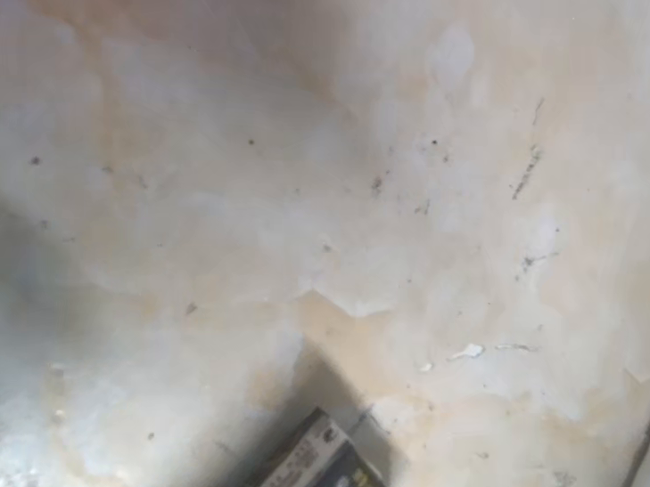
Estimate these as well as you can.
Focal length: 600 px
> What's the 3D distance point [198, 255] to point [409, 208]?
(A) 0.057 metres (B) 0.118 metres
(A)
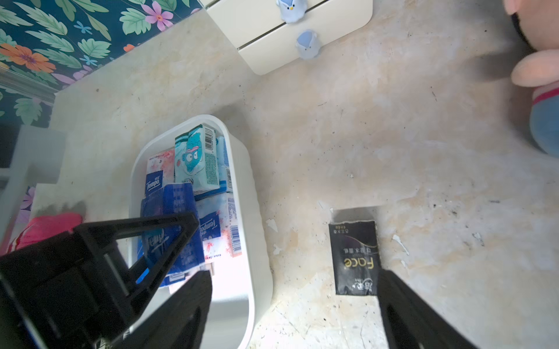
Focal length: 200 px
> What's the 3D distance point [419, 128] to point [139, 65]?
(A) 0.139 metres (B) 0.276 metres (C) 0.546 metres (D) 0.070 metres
(C)
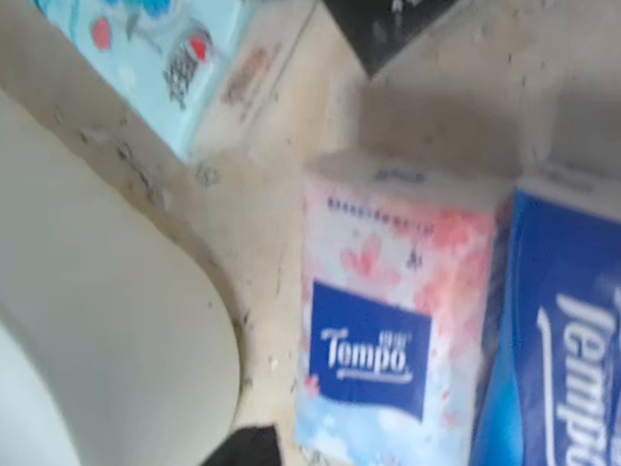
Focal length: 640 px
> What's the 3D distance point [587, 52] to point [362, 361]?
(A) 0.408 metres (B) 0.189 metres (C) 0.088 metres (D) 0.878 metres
(C)
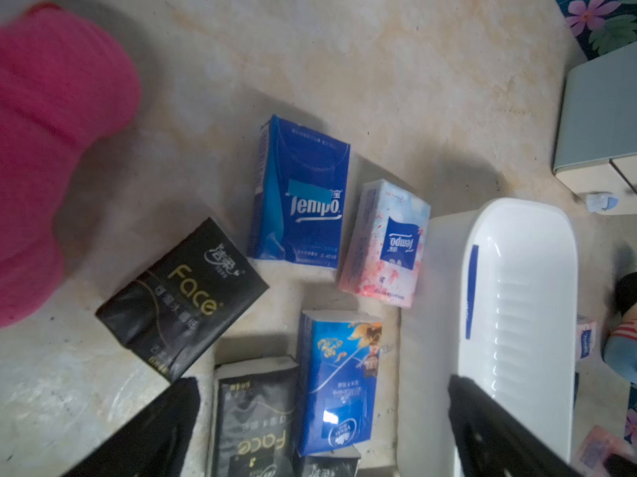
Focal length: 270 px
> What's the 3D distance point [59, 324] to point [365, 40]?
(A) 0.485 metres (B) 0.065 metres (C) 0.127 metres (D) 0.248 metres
(D)
